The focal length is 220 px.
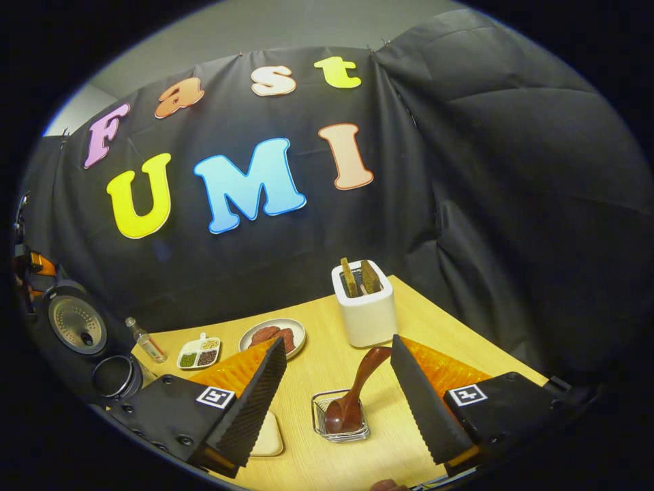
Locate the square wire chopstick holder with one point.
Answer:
(340,416)

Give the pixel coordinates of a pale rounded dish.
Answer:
(268, 436)

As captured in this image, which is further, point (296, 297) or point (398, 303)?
point (296, 297)

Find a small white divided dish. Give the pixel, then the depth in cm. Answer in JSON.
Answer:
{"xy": [198, 354], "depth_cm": 51.6}

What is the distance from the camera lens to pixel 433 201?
858mm

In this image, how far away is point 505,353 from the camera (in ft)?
0.923

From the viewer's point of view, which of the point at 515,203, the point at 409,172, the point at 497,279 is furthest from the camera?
the point at 409,172

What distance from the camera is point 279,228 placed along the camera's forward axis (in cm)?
75.9

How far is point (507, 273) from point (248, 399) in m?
0.901

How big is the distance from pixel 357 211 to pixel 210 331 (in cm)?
76.0

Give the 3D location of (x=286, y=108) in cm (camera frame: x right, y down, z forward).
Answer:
(-16.9, -62.3, 69.9)

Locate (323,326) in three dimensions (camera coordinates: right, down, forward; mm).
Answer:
(-12, 263, 588)

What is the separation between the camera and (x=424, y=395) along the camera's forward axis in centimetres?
6.9

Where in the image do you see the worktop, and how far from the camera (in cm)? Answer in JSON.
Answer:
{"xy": [479, 341], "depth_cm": 35.1}

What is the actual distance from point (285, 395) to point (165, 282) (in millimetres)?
669

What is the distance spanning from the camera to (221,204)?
69.5 cm

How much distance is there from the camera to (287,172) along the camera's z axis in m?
0.737

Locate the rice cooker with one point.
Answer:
(114,376)

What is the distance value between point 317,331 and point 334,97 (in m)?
1.020

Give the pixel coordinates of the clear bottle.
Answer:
[146,347]

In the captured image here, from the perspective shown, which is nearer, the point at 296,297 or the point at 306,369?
the point at 306,369

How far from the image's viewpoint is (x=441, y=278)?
2.783ft

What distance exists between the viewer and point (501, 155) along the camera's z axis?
0.505 metres
